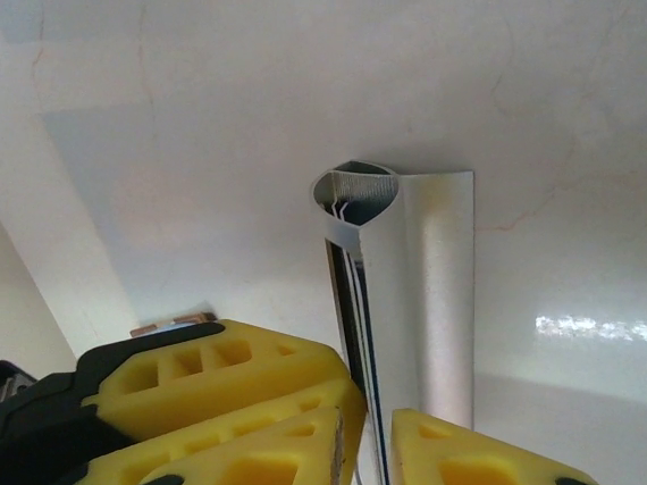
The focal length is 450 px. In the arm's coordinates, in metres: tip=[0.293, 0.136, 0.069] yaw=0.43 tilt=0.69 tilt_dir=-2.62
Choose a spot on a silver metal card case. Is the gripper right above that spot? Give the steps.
Silver metal card case: pixel (437, 291)
Where the gripper would land: (489, 308)
Offset right in the image ≈ -0.014 m
Offset up in the image ≈ 0.004 m
Image right, in the arm's axes = (cos(yaw), sin(yaw)) = (cos(0.43), sin(0.43)) = (0.909, 0.417)
Image up, in the arm's axes = (-sin(yaw), cos(yaw)) = (-0.417, 0.909)
Move = offset right · image right + offset up · image up = -0.014 · (0.909, 0.417) + 0.004 · (-0.417, 0.909) = (-0.014, -0.002) m
Target = tip + move = (0.293, 0.136) + (-0.014, -0.002) = (0.279, 0.134) m
Length of the move = √((-0.014)² + (-0.002)²) = 0.014 m
Lined up (within 0.02 m)? 0.014 < 0.02, so yes
